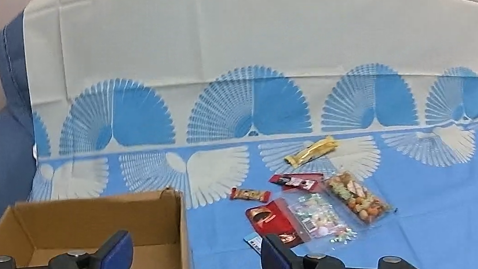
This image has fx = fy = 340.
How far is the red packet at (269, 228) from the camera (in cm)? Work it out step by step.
Real size ≈ 6.1 cm
Edge pixels: (258, 234), (290, 218)
Size in the image = sqrt((290 - 258)^2 + (234 - 218)^2) = 36 px
Distance = focal length * real size / size in the image = 340 * 6.1 / 36 = 57.6 cm
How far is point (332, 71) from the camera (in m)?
0.704
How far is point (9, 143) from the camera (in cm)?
67.0
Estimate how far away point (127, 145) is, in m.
0.726
